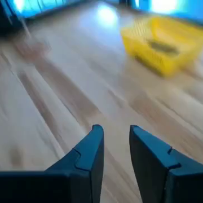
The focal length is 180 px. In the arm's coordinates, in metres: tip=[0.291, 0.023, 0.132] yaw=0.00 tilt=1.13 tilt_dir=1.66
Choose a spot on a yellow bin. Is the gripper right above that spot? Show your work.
Yellow bin: at (166, 41)
Going straight down, the gripper lands at: (132, 202)
Gap right in the image ≈ 0.115 m
Gap up in the image ≈ 0.334 m
Image right, in the arm's axes = (cos(yaw), sin(yaw)) = (cos(0.00), sin(0.00)) = (1.000, 0.000)
Image up, in the arm's axes = (-sin(yaw), cos(yaw)) = (0.000, 1.000)
Move = gap right × image right + gap up × image up = 0.115 × (1.000, 0.000) + 0.334 × (0.000, 1.000) = (0.115, 0.334) m
Goal = tip + move = (0.291, 0.023) + (0.115, 0.334) = (0.406, 0.357) m
Distance to move = √(0.115² + 0.334²) = 0.353 m
Lined up (within 0.02 m)? 0.353 ≥ 0.02, so no
